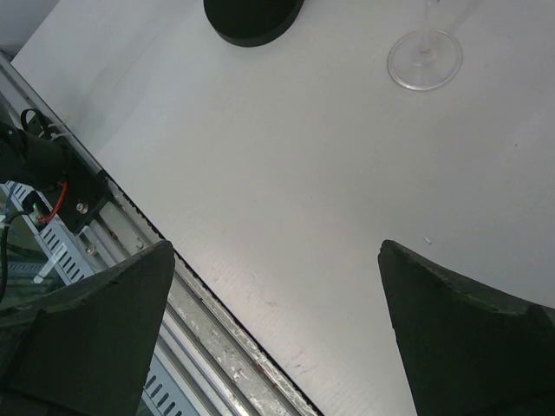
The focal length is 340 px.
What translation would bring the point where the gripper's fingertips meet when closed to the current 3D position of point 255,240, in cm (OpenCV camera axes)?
(-2.4, 1.7, 20.0)

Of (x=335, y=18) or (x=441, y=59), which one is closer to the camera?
(x=441, y=59)

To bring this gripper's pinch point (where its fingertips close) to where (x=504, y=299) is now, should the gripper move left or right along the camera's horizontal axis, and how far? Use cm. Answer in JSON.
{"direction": "right", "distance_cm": 5.9}

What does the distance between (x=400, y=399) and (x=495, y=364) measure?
250 mm

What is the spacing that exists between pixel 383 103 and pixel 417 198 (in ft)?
0.339

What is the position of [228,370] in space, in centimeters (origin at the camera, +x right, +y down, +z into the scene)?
(-5.0, 15.8, 32.8)

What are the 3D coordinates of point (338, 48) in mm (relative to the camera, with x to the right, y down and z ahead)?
(64, -174, 370)

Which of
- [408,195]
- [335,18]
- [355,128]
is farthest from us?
[335,18]

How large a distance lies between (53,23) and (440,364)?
27.01 inches

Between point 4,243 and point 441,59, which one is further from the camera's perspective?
point 4,243

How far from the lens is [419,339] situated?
0.108 m

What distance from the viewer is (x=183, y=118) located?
0.412 m

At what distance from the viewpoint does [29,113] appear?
49.9cm

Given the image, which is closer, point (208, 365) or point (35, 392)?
point (35, 392)

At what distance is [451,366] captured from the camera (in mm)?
88

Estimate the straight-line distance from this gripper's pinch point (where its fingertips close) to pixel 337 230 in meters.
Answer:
0.186

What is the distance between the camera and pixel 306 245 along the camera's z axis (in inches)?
13.08

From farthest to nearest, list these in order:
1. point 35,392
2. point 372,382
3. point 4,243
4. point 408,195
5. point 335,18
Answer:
point 4,243 > point 335,18 > point 408,195 > point 372,382 > point 35,392

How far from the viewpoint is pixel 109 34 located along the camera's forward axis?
19.18 inches

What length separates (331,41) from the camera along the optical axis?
37.4 centimetres

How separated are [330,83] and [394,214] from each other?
157 millimetres

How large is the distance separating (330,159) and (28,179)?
356 millimetres

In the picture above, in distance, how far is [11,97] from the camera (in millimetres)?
524

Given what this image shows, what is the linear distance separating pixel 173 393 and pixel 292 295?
0.516 feet

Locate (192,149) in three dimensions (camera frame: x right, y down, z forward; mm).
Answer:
(-103, -69, 397)

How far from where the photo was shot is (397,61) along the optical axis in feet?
1.134

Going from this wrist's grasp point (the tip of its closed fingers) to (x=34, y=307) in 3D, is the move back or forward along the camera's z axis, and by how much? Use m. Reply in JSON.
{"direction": "back", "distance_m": 0.072}
